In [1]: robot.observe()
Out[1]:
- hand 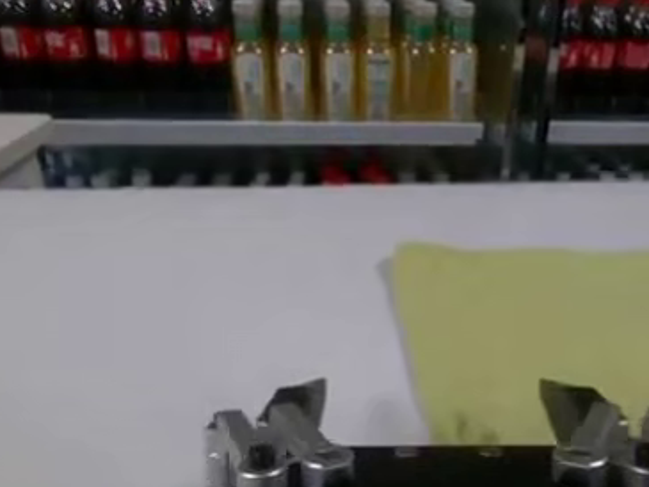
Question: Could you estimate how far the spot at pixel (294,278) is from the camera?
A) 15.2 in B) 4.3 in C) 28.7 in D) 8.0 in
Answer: A

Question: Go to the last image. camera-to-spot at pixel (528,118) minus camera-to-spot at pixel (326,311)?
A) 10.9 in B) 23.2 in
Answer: B

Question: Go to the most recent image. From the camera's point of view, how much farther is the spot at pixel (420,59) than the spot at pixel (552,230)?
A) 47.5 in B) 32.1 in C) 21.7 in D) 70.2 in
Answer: C

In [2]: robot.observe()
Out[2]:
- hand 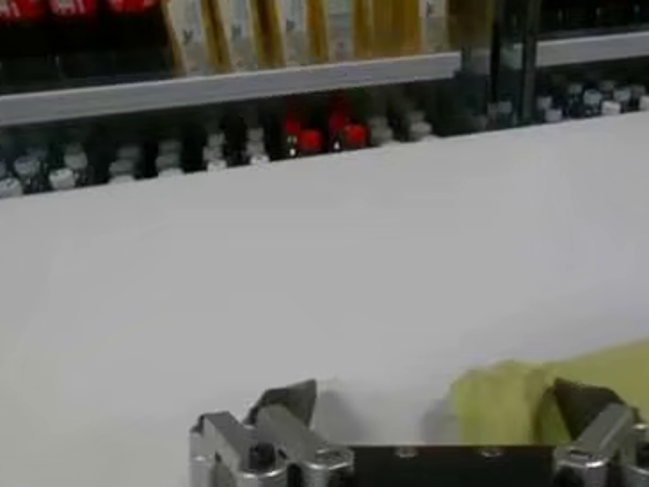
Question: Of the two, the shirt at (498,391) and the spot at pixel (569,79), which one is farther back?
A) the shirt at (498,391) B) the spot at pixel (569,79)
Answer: B

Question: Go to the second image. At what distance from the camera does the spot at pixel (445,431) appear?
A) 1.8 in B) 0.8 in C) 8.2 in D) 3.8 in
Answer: C

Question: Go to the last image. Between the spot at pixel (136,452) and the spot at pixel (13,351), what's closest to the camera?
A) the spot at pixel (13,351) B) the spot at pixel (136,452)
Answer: B

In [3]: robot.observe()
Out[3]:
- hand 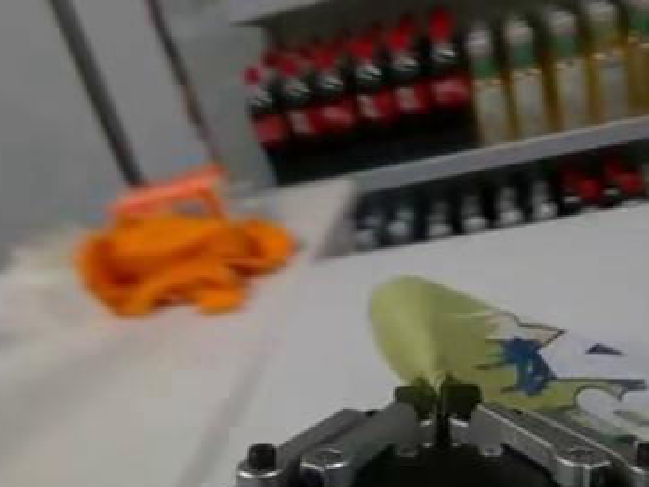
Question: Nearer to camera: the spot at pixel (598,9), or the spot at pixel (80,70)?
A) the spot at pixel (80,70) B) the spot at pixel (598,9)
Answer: B

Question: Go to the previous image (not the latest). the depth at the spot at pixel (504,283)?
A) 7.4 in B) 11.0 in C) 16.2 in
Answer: B

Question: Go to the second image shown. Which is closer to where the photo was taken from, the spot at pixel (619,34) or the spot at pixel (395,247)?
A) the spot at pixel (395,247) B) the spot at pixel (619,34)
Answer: A

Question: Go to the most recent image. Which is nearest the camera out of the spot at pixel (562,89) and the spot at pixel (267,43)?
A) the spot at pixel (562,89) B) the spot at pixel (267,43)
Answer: A

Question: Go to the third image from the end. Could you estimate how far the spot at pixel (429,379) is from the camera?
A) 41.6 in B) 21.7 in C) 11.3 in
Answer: C

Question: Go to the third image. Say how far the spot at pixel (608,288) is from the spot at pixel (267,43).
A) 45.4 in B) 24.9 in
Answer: A

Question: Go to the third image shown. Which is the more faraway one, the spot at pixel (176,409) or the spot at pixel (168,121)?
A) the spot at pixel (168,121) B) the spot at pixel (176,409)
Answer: A

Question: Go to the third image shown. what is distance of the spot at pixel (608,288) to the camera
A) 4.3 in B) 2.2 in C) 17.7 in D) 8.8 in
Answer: C

